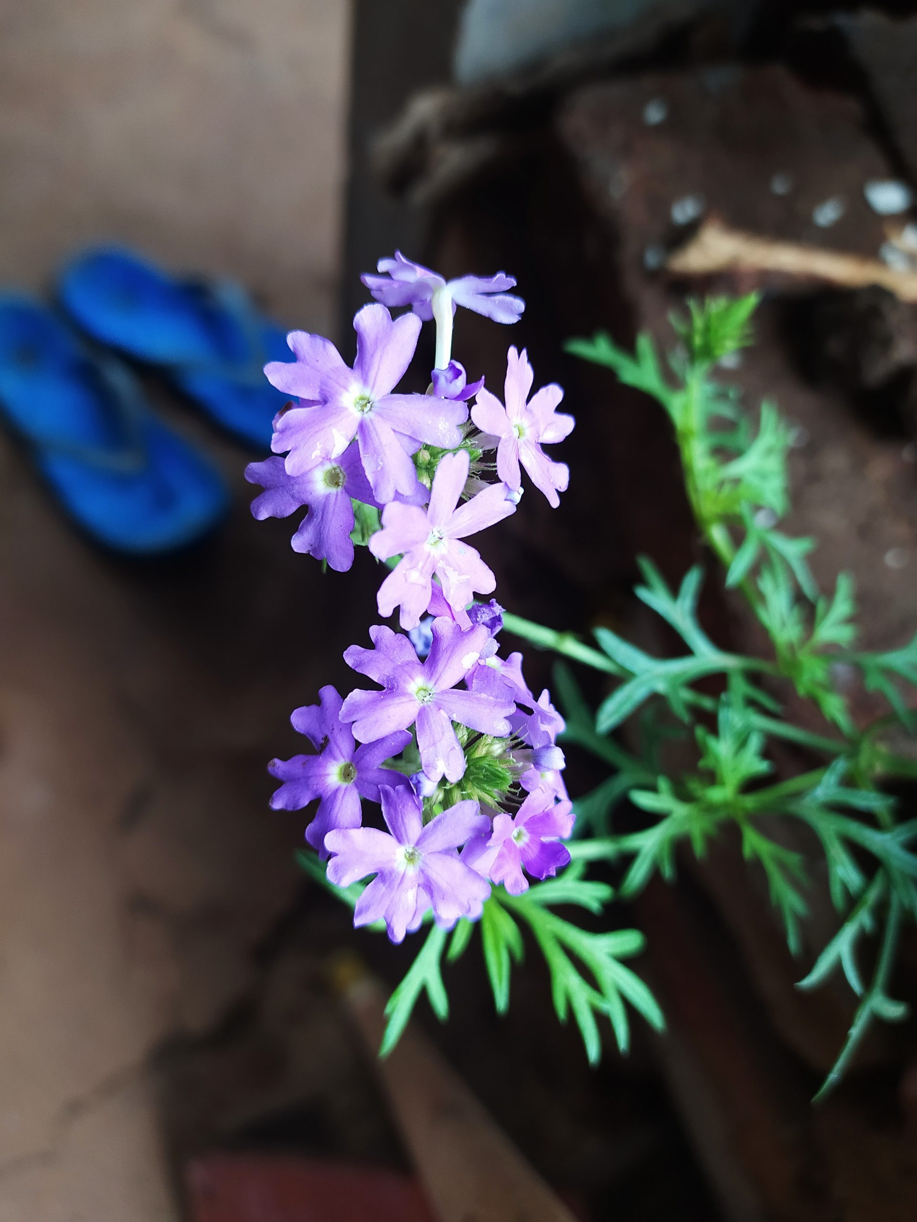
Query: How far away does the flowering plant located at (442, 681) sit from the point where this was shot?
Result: Roughly 4.3 inches from the viewpoint.
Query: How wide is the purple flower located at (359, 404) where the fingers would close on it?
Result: Roughly 0.7 inches.
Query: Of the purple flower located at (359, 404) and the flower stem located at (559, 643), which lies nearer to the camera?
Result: The purple flower, it seems.
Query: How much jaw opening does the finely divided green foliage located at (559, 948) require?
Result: Looks like 1.2 inches.
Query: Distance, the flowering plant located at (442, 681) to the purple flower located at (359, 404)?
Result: Around 1.1 inches, point to point.
